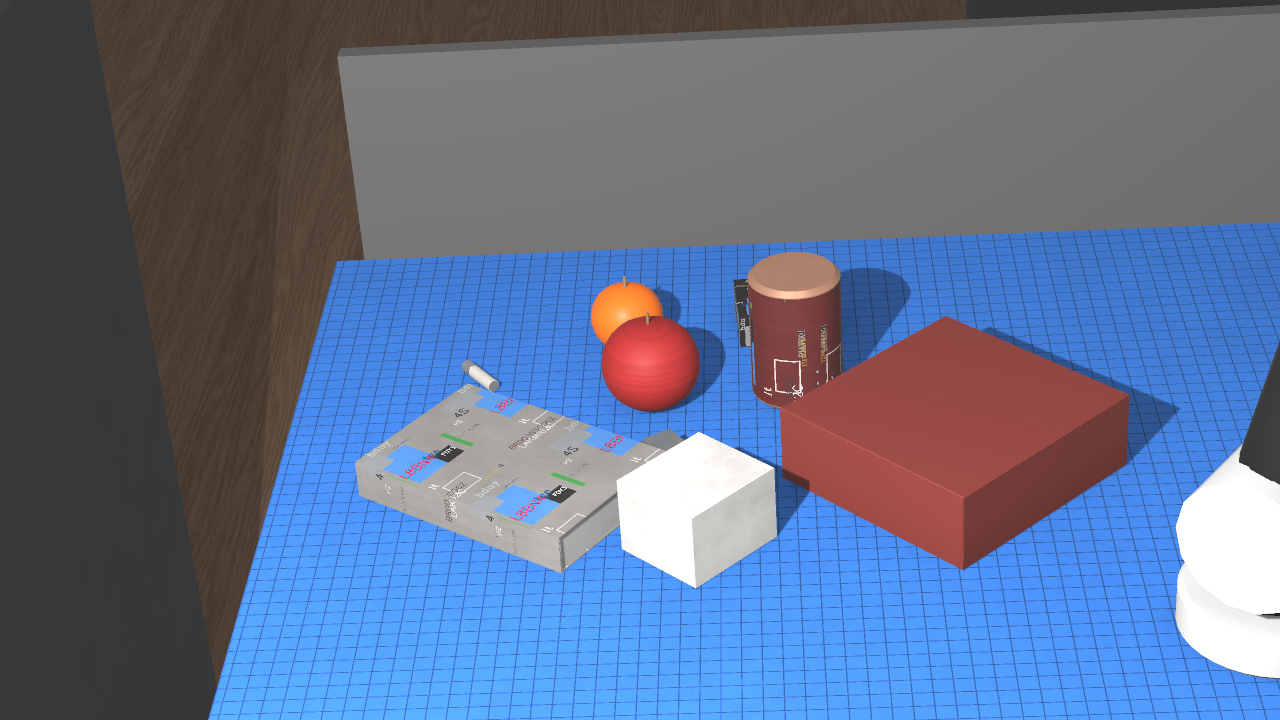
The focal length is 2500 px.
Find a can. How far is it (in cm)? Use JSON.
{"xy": [794, 325], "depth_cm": 196.8}
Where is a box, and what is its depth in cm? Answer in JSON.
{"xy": [954, 439], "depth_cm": 184.4}
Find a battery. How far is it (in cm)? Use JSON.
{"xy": [480, 375], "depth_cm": 207.4}
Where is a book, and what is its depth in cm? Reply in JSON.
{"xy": [505, 475], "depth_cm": 190.0}
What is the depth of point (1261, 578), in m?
1.651
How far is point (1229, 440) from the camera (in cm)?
193.6
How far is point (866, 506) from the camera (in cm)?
186.5
